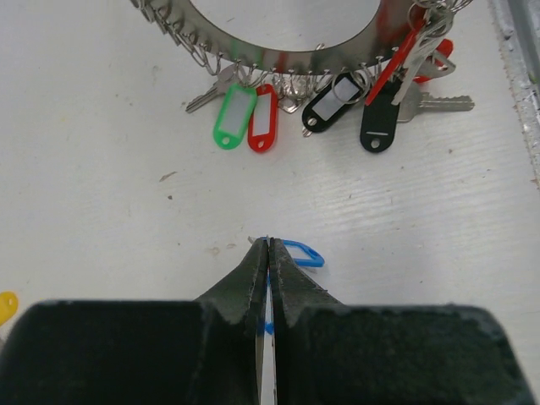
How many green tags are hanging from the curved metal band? There is one green tag hanging from it.
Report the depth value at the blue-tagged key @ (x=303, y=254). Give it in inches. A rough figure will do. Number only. 8
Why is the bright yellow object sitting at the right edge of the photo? The bright yellow object is actually at the left edge of the photo.
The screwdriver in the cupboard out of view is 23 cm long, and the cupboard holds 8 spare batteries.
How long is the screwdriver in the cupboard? The screwdriver is 23 cm long.
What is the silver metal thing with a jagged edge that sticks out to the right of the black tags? Key
